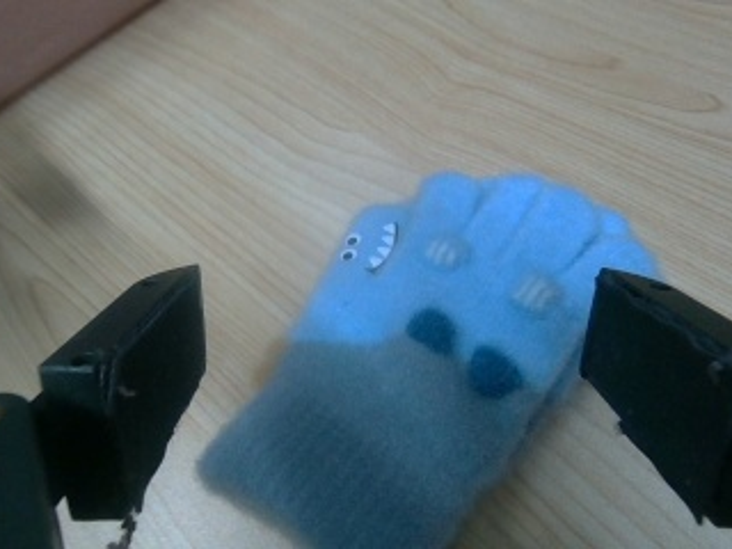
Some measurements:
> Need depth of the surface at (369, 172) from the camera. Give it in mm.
About 196 mm.
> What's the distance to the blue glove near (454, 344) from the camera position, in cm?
Looks like 13.3 cm.
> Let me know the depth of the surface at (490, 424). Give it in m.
The surface at (490, 424) sits about 0.122 m away.
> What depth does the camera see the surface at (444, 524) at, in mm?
109 mm or so.
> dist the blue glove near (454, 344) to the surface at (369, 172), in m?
Roughly 0.089 m.
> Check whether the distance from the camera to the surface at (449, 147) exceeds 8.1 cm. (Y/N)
Y
